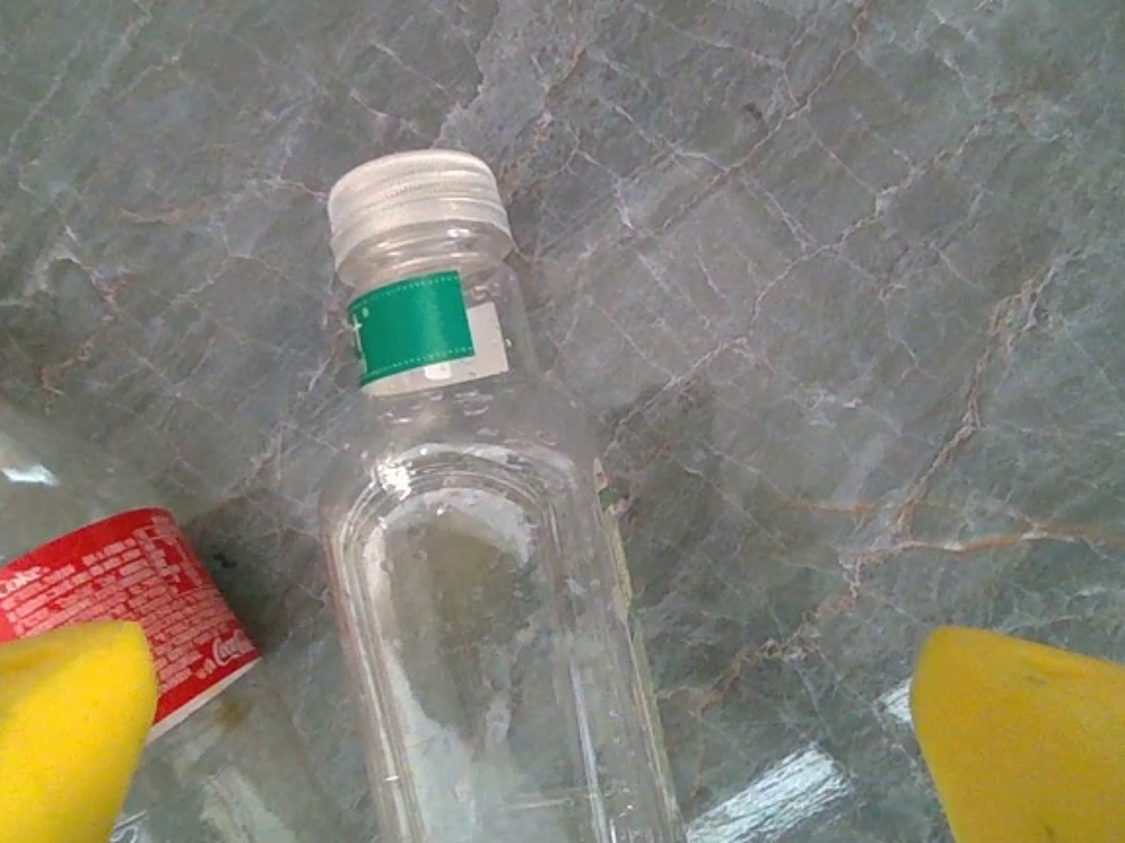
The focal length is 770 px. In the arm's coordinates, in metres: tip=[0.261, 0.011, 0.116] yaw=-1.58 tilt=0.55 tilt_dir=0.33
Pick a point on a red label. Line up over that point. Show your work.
Red label: pixel (128, 565)
Where the gripper would land: (587, 579)
Error right in the image ≈ -0.105 m
Error up in the image ≈ -0.003 m
Image right, in the arm's axes = (cos(yaw), sin(yaw)) = (cos(-1.58), sin(-1.58)) = (-0.009, -1.000)
Image up, in the arm's axes = (-sin(yaw), cos(yaw)) = (1.000, -0.009)
Move = error right × image right + error up × image up = -0.105 × (-0.009, -1.000) + (-0.003) × (1.000, -0.009) = (-0.002, 0.105) m
Goal = tip + move = (0.261, 0.011) + (-0.002, 0.105) = (0.259, 0.116) m
Length of the move = √((-0.002)² + 0.105²) = 0.105 m
Lined up before moving (within 0.02 m)? 0.105 ≥ 0.02, so no
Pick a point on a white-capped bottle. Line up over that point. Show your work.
White-capped bottle: pixel (469, 536)
Where the gripper would land: (587, 579)
Error right in the image ≈ -0.022 m
Error up in the image ≈ 0.008 m
Image right, in the arm's axes = (cos(yaw), sin(yaw)) = (cos(-1.58), sin(-1.58)) = (-0.009, -1.000)
Image up, in the arm's axes = (-sin(yaw), cos(yaw)) = (1.000, -0.009)
Move = error right × image right + error up × image up = -0.022 × (-0.009, -1.000) + 0.008 × (1.000, -0.009) = (0.008, 0.022) m
Goal = tip + move = (0.261, 0.011) + (0.008, 0.022) = (0.269, 0.033) m
Length of the move = √(0.008² + 0.022²) = 0.023 m
Lined up before moving (within 0.02 m)? 0.023 ≥ 0.02, so no
